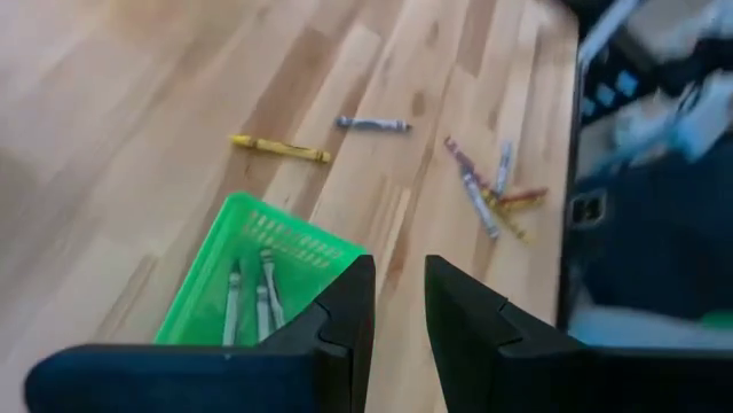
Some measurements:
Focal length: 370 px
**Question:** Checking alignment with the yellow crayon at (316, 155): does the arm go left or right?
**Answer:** left

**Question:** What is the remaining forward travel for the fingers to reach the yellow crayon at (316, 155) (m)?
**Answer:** 0.250

